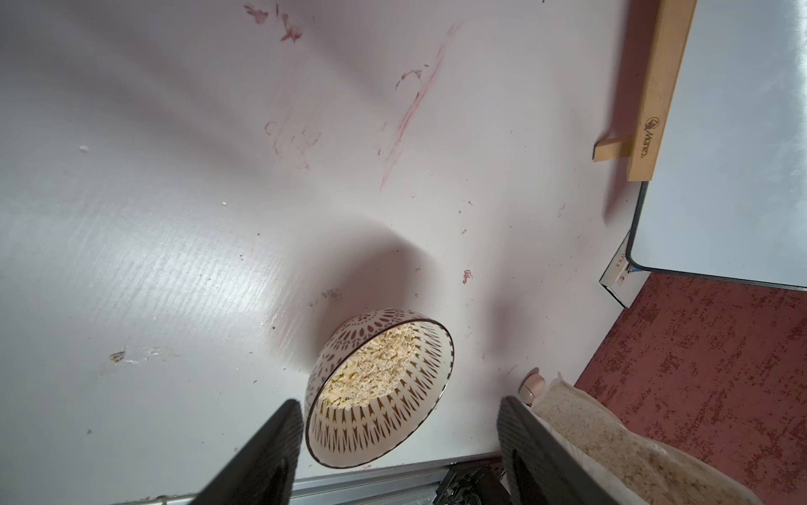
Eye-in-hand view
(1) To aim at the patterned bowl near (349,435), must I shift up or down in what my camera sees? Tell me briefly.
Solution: In the picture, down.
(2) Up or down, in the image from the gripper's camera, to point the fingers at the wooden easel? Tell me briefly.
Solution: Up, in the image.
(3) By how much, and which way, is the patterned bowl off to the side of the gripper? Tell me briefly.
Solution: Around 39 mm left.
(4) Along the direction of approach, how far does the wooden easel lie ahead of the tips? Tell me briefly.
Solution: About 232 mm, forward only.
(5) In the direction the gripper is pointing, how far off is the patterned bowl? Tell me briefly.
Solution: Still 69 mm.
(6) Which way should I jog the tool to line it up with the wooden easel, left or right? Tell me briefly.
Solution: Hmm, right.
